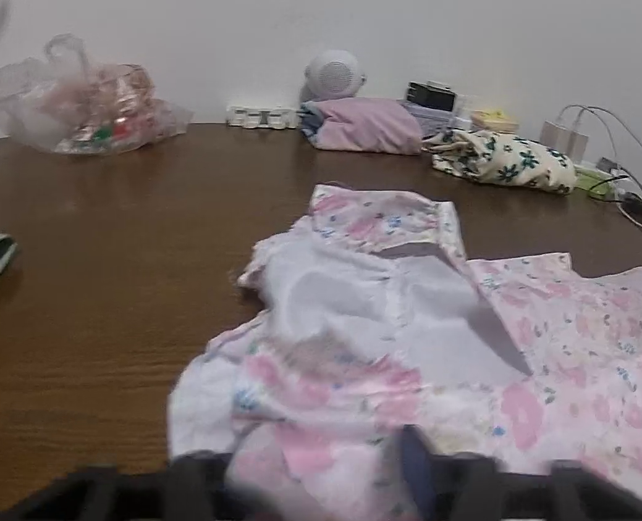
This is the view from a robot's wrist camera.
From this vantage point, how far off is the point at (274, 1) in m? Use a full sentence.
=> From where the picture was taken, the point at (274, 1) is about 0.619 metres away.
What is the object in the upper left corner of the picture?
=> It is a translucent plastic bag with assorted items inside.
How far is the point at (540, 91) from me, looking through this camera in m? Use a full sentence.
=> From the look of it, the point at (540, 91) is 0.741 metres from the camera.
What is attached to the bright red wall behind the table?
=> The wall is white, not red.
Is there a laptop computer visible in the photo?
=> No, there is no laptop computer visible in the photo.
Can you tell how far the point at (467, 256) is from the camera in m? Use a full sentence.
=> The point at (467, 256) appears at a camera distance of 0.361 metres.
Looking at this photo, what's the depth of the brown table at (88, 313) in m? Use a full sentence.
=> The distance from the camera to the brown table at (88, 313) is 0.238 metres.
